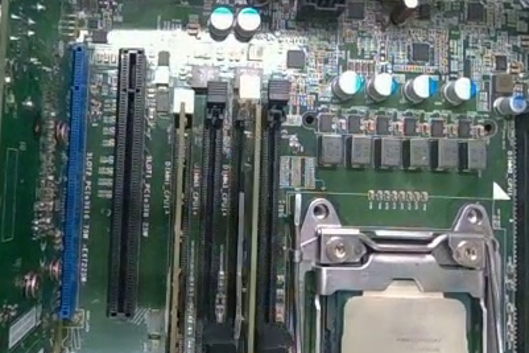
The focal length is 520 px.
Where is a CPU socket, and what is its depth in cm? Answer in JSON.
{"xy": [405, 324], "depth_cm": 17.5}
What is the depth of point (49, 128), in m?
0.147
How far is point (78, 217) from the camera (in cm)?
17.8
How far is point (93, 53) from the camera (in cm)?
18.4
